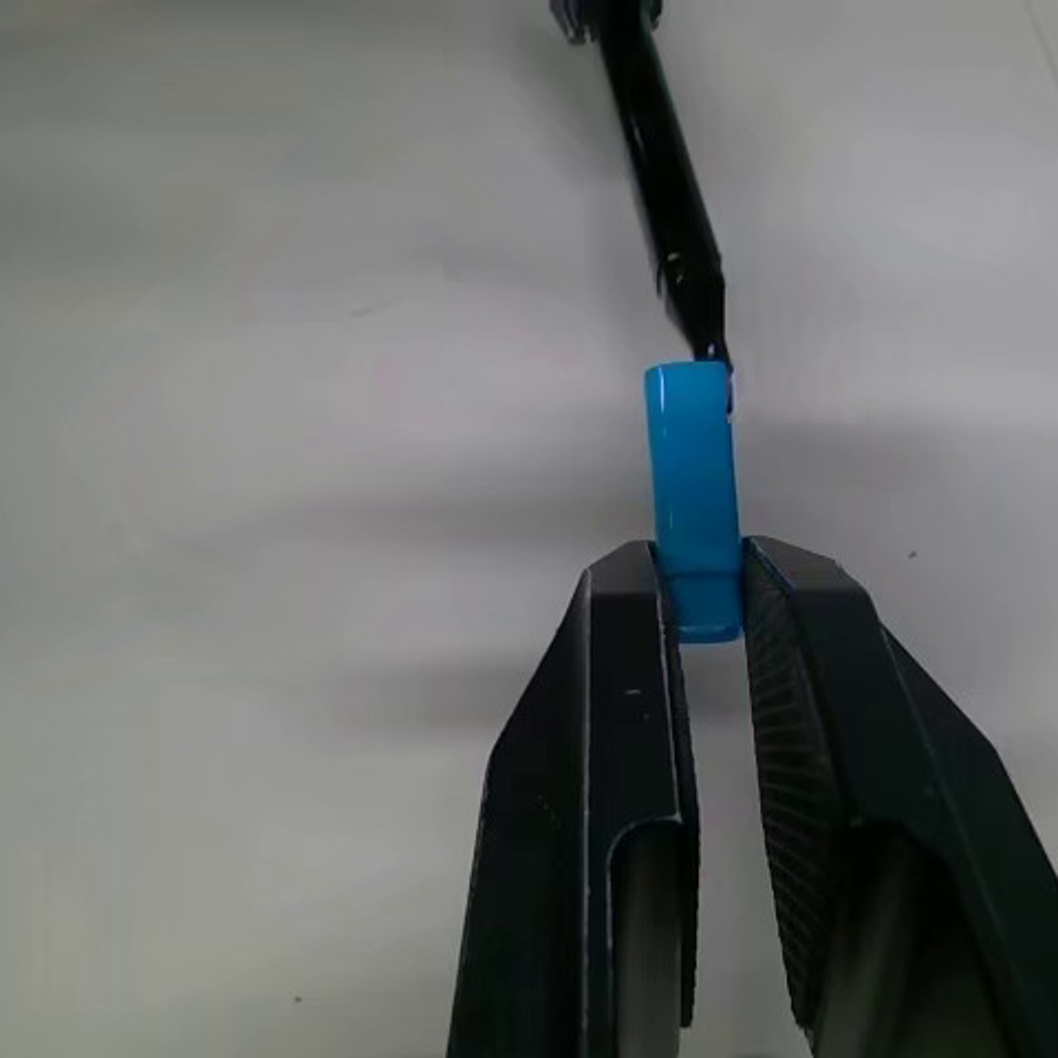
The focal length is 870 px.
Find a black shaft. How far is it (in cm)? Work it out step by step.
Location: (675, 214)
Opposite edges: (637, 190), (693, 177)
Size in pixels = sqrt((693 - 637)**2 + (190 - 177)**2) = 57 px
True size ~ 1.0 cm
Depth = focal length * true size / size in pixels = 870 * 1.0 / 57 = 15.3 cm
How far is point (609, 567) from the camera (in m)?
0.092
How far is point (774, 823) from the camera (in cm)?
7.7
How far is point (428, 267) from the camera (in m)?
0.216
